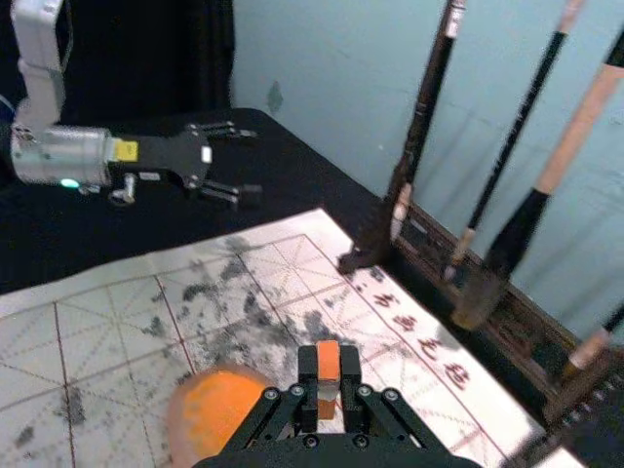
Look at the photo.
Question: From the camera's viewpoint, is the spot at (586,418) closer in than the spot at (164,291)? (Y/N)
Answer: Y

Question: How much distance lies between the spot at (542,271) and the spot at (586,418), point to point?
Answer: 197 mm

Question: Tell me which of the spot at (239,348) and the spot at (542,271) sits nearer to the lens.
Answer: the spot at (239,348)

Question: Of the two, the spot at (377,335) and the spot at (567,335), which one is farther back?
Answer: the spot at (377,335)

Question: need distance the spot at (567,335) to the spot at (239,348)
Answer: 275 mm

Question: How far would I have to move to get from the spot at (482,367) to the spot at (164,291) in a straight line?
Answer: 336 mm

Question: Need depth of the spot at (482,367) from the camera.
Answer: 375 mm

